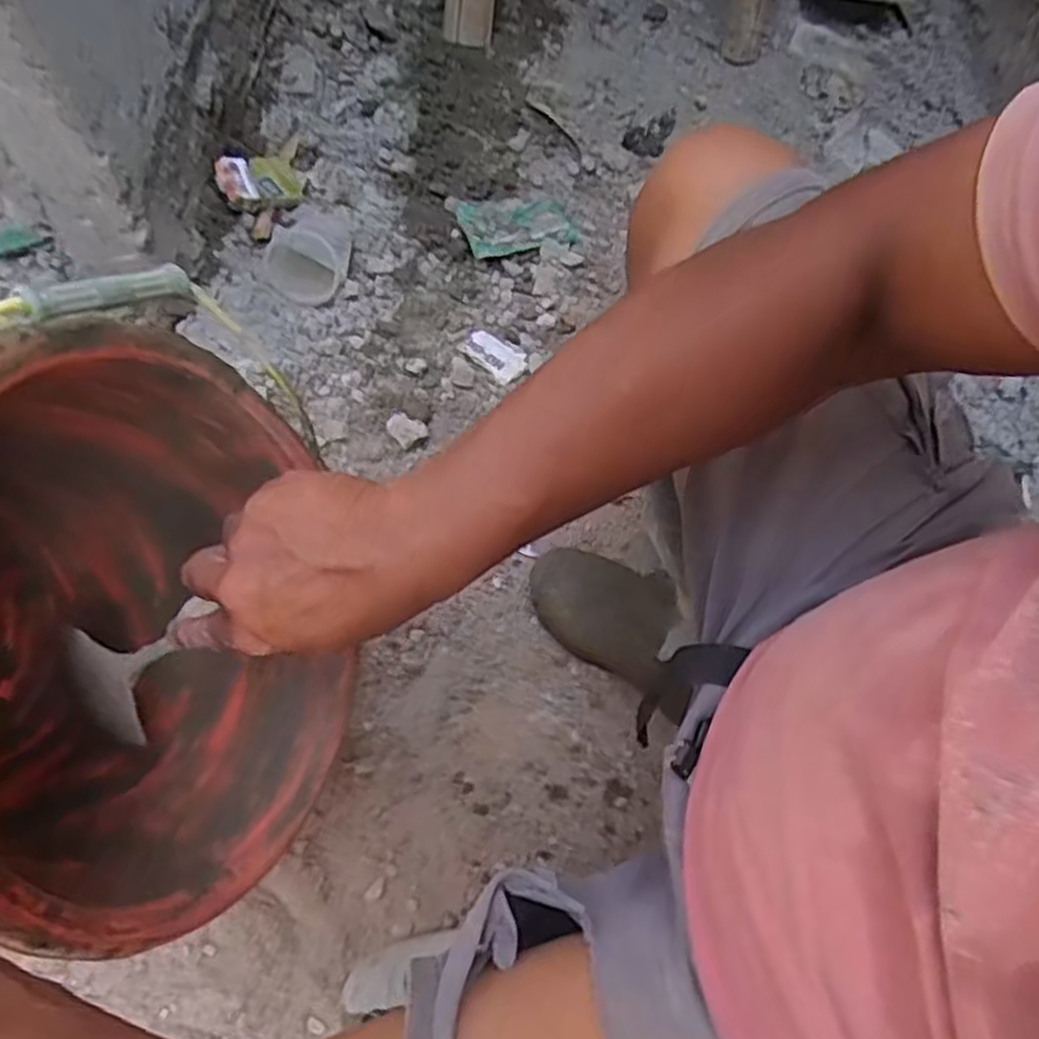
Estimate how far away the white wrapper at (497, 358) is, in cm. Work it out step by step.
Edge pixels: (471, 332), (520, 376)
True size: about 8.0 cm
Size in pixels = sqrt((520 - 471)^2 + (376 - 332)^2) = 66 px
Focal length: about 780 px
Distance from the camera = focal length * true size / size in pixels = 780 * 8.0 / 66 = 94.5 cm
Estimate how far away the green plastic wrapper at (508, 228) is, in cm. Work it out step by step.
Edge pixels: (461, 230), (575, 226)
True size: about 15.2 cm
Size in pixels = sqrt((575 - 461)^2 + (230 - 226)^2) = 114 px
Distance from the camera = focal length * true size / size in pixels = 780 * 15.2 / 114 = 104.0 cm
